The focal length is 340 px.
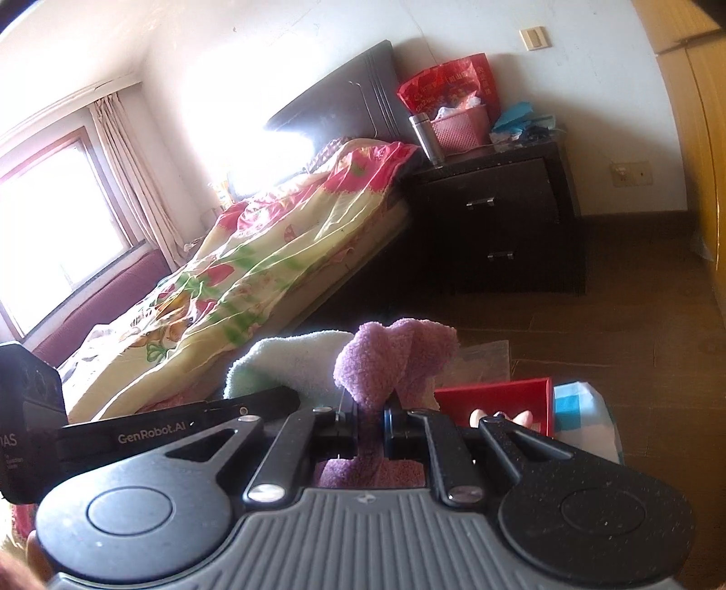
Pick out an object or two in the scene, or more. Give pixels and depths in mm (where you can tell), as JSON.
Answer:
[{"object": "purple towel", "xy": [390, 358]}, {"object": "window", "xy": [50, 236]}, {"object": "nightstand", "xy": [494, 218], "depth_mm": 937}]

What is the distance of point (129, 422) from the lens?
12.0 centimetres

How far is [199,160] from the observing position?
7.773 feet

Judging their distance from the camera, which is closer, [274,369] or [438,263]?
[274,369]

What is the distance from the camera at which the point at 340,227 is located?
942mm

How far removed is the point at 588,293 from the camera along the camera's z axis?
0.886 metres

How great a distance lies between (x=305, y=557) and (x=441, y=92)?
1.357 meters

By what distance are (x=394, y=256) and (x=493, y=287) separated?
35.8 centimetres

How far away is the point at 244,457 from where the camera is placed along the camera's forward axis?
7.1cm

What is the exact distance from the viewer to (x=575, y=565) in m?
0.034

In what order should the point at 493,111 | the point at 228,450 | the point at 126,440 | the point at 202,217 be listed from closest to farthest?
the point at 228,450 → the point at 126,440 → the point at 493,111 → the point at 202,217

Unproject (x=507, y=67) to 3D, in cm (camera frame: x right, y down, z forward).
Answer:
(51.1, -89.2, 89.1)

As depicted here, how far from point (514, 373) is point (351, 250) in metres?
0.547

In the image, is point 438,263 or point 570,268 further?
point 438,263

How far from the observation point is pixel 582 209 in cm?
105.6

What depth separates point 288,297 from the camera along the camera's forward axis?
786mm

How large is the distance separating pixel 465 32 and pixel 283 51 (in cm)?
100.3

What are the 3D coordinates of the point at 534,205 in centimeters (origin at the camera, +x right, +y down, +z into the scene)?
(47.5, -31.0, 82.9)
